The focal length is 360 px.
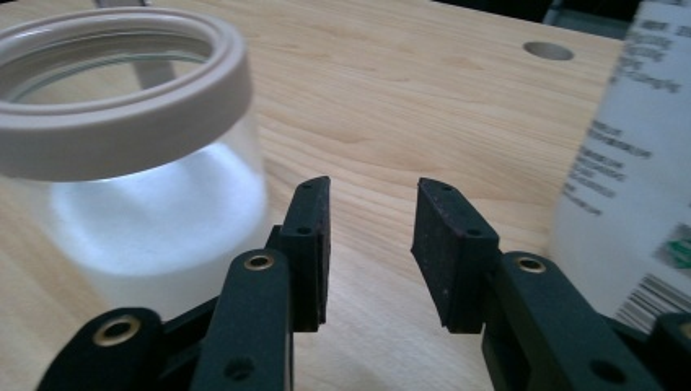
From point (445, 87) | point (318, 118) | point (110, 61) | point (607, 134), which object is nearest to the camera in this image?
point (607, 134)

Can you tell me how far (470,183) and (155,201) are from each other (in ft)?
0.543

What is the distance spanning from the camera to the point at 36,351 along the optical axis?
0.423 feet

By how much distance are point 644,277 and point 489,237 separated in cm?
7.5

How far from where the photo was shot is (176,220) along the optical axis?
10.5cm

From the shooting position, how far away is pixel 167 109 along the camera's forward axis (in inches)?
3.29

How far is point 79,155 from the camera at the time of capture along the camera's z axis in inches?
3.16

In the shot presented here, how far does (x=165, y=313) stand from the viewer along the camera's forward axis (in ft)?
0.388

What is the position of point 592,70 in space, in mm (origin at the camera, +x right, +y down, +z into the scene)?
(232, -117, 329)

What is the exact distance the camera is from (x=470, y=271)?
7.6cm

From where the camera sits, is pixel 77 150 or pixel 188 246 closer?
pixel 77 150

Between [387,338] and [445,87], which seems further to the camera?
[445,87]

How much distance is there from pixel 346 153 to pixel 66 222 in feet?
0.492

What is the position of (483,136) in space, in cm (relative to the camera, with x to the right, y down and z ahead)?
(9.4, -4.1, 24.2)

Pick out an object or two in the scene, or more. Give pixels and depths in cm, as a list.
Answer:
- jar [139, 202]: 9.6 cm
- pouch [626, 178]: 10.8 cm

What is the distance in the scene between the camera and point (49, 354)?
128 mm

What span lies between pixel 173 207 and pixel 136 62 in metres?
0.071

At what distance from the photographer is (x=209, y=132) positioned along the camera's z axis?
0.095 meters
